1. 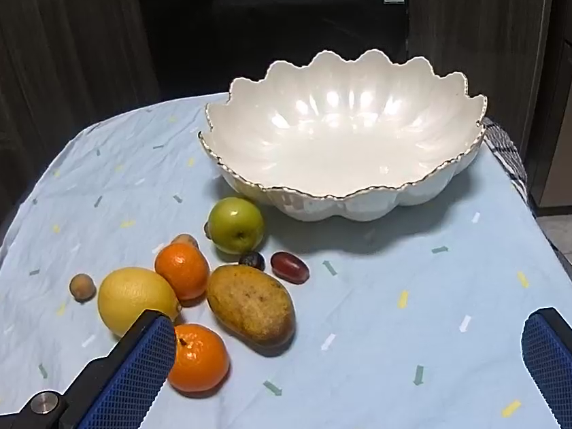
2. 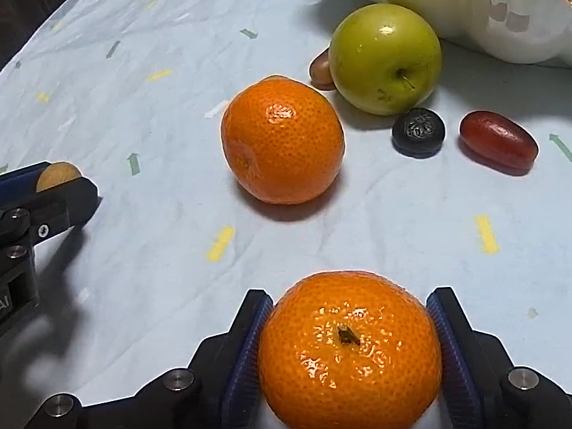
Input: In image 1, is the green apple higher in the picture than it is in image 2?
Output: no
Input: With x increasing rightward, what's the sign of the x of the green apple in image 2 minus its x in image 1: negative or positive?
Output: positive
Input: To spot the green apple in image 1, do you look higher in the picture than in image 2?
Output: no
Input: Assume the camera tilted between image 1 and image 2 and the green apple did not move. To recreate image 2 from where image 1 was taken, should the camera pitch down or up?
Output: down
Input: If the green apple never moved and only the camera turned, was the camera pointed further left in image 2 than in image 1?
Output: yes
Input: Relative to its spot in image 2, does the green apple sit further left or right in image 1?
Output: left
